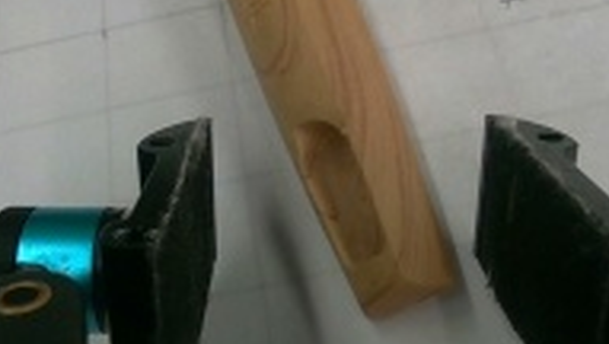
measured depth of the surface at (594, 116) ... 0.117 m
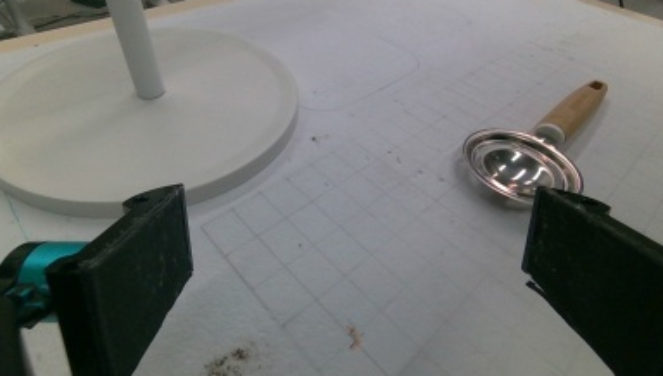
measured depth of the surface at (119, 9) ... 0.212 m
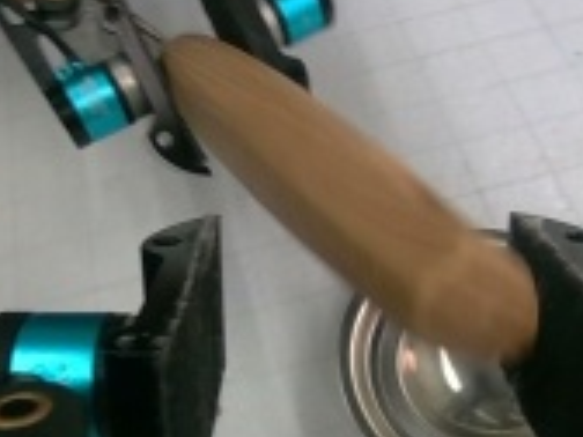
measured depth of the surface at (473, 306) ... 0.079 m
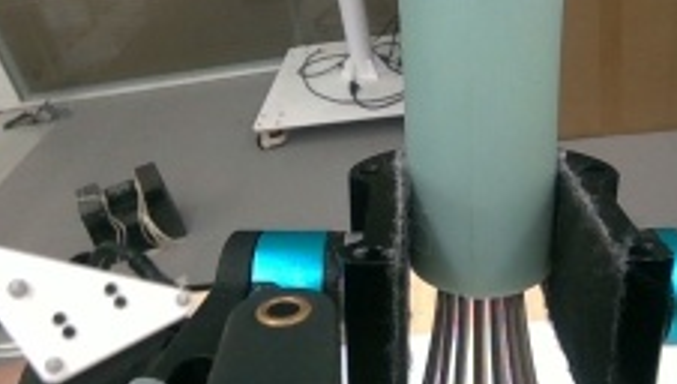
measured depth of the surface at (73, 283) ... 0.273 m
